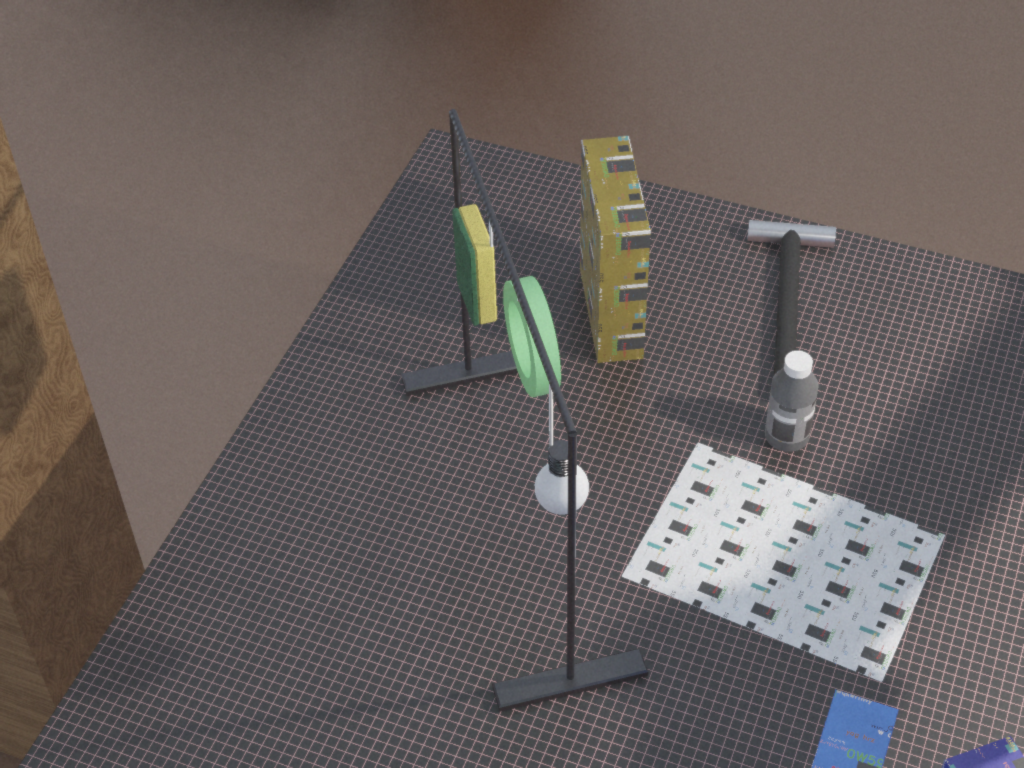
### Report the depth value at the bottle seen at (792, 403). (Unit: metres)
1.90 m

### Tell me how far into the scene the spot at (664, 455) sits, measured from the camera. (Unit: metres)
1.97 m

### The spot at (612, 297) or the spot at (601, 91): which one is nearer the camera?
the spot at (612, 297)

